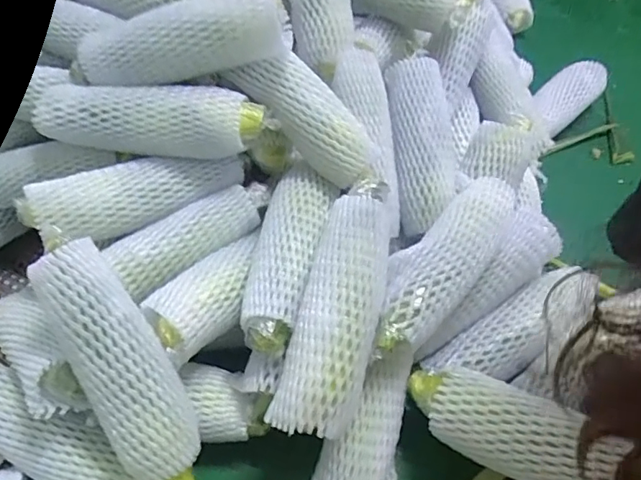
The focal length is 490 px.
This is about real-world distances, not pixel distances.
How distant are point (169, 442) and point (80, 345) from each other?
0.341ft

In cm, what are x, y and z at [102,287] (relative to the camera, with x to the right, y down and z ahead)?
(-17.5, 3.8, 39.5)

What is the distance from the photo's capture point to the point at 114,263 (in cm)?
46.6

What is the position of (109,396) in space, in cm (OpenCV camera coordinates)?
(-16.7, 12.4, 38.9)

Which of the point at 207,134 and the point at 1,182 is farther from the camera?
the point at 1,182

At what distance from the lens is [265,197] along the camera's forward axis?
540 mm

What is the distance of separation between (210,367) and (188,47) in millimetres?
314

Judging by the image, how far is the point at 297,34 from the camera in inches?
21.64

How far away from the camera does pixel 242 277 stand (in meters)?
0.478

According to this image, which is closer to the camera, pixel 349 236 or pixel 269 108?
pixel 349 236

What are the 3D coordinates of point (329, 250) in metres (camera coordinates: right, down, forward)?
(0.008, 0.009, 0.439)

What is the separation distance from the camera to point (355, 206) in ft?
1.453

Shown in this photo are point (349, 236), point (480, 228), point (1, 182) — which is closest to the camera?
point (349, 236)

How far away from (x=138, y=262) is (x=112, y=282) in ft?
0.214

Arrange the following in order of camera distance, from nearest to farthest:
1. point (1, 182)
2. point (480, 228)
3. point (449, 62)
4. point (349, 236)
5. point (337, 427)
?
1. point (337, 427)
2. point (349, 236)
3. point (480, 228)
4. point (1, 182)
5. point (449, 62)

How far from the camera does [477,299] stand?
1.666 ft

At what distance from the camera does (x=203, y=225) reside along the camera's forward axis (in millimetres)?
503

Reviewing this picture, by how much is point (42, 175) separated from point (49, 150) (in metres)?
0.032

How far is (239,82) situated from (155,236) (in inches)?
7.07

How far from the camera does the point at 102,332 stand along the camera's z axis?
1.269 ft

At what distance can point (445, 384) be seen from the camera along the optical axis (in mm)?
436

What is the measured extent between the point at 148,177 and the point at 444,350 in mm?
349

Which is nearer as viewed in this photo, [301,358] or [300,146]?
[301,358]
